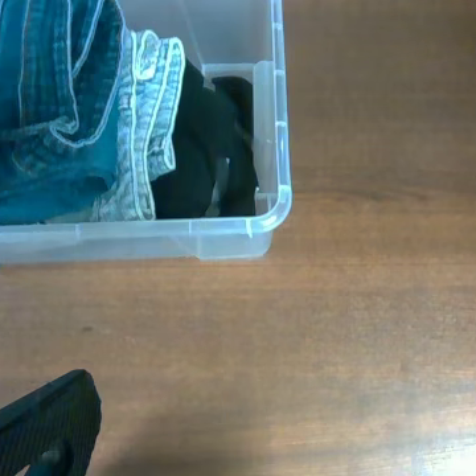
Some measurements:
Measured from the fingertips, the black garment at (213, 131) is 33.1 centimetres away.
